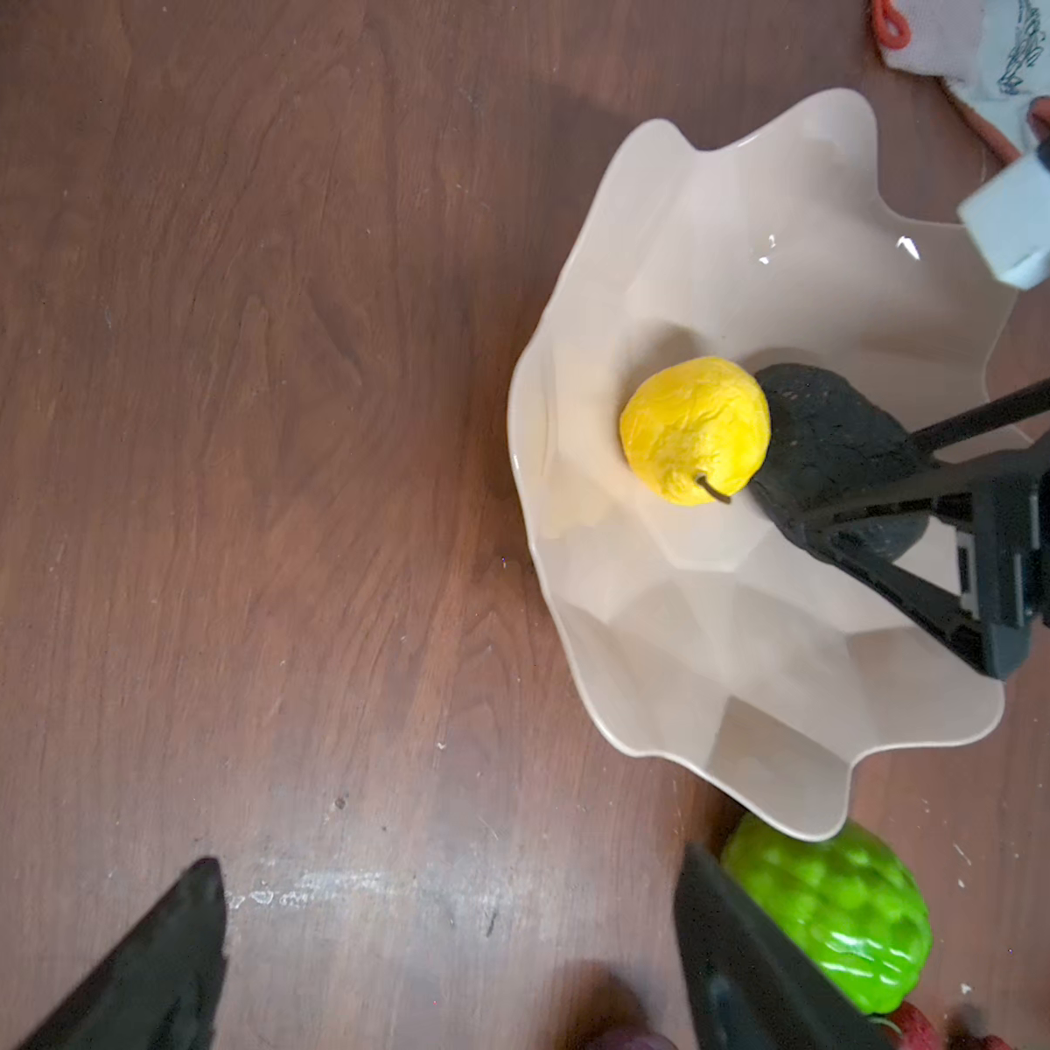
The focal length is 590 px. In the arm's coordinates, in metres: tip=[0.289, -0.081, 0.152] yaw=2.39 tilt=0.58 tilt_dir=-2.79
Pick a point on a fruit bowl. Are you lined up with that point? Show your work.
Fruit bowl: pixel (751, 668)
Going straight down, the gripper lands at: (346, 696)
Offset right in the image ≈ 0.172 m
Offset up in the image ≈ 0.005 m
Image right, in the arm's axes = (cos(yaw), sin(yaw)) = (cos(2.39), sin(2.39)) = (-0.731, 0.683)
Image up, in the arm's axes = (-sin(yaw), cos(yaw)) = (-0.683, -0.731)
Move = offset right · image right + offset up · image up = 0.172 · (-0.731, 0.683) + 0.005 · (-0.683, -0.731) = (-0.129, 0.114) m
Goal = tip + move = (0.289, -0.081) + (-0.129, 0.114) = (0.160, 0.033) m
Length of the move = √((-0.129)² + 0.114²) = 0.172 m
Lined up (within 0.02 m)? 0.172 ≥ 0.02, so no
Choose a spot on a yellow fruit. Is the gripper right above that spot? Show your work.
Yellow fruit: pixel (692, 421)
Going straight down, the gripper lands at: (346, 696)
Offset right in the image ≈ 0.129 m
Offset up in the image ≈ 0.100 m
Image right, in the arm's axes = (cos(yaw), sin(yaw)) = (cos(2.39), sin(2.39)) = (-0.731, 0.683)
Image up, in the arm's axes = (-sin(yaw), cos(yaw)) = (-0.683, -0.731)
Move = offset right · image right + offset up · image up = 0.129 · (-0.731, 0.683) + 0.100 · (-0.683, -0.731) = (-0.163, 0.015) m
Goal = tip + move = (0.289, -0.081) + (-0.163, 0.015) = (0.126, -0.066) m
Length of the move = √((-0.163)² + 0.015²) = 0.164 m
Lined up (within 0.02 m)? 0.164 ≥ 0.02, so no
